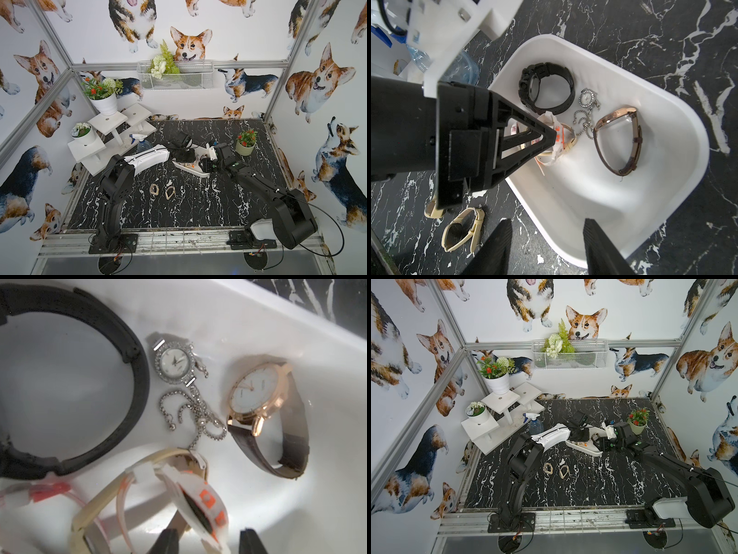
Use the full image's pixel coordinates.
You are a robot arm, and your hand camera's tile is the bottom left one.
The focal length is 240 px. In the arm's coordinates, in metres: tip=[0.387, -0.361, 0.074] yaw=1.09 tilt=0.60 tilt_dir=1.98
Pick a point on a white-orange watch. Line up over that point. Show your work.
White-orange watch: at (201, 504)
Going straight down, the gripper lands at: (198, 523)
Error right in the image ≈ 0.003 m
Error up in the image ≈ 0.008 m
Image right, in the arm's axes = (cos(yaw), sin(yaw)) = (cos(1.09), sin(1.09)) = (0.462, 0.887)
Image up, in the arm's axes = (-sin(yaw), cos(yaw)) = (-0.887, 0.462)
Move = error right × image right + error up × image up = 0.003 × (0.462, 0.887) + 0.008 × (-0.887, 0.462) = (-0.006, 0.006) m
Target = tip + move = (0.387, -0.361) + (-0.006, 0.006) = (0.381, -0.355) m
Distance to move = √((-0.006)² + 0.006²) = 0.008 m
Already lined up (within 0.02 m)? 0.008 < 0.02, so yes
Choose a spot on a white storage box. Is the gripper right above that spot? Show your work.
White storage box: at (360, 349)
Going straight down, the gripper lands at: (198, 523)
Error right in the image ≈ 0.077 m
Error up in the image ≈ 0.075 m
Image right, in the arm's axes = (cos(yaw), sin(yaw)) = (cos(1.09), sin(1.09)) = (0.462, 0.887)
Image up, in the arm's axes = (-sin(yaw), cos(yaw)) = (-0.887, 0.462)
Move = error right × image right + error up × image up = 0.077 × (0.462, 0.887) + 0.075 × (-0.887, 0.462) = (-0.031, 0.103) m
Target = tip + move = (0.387, -0.361) + (-0.031, 0.103) = (0.356, -0.258) m
Distance to move = √((-0.031)² + 0.103²) = 0.108 m
Lined up (within 0.02 m)? 0.108 ≥ 0.02, so no
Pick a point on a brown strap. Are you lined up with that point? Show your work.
Brown strap: at (296, 449)
Going straight down, the gripper lands at: (198, 523)
Error right in the image ≈ 0.083 m
Error up in the image ≈ 0.021 m
Image right, in the arm's axes = (cos(yaw), sin(yaw)) = (cos(1.09), sin(1.09)) = (0.462, 0.887)
Image up, in the arm's axes = (-sin(yaw), cos(yaw)) = (-0.887, 0.462)
Move = error right × image right + error up × image up = 0.083 × (0.462, 0.887) + 0.021 × (-0.887, 0.462) = (0.020, 0.083) m
Target = tip + move = (0.387, -0.361) + (0.020, 0.083) = (0.407, -0.278) m
Distance to move = √(0.020² + 0.083²) = 0.085 m
Lined up (within 0.02 m)? 0.085 ≥ 0.02, so no
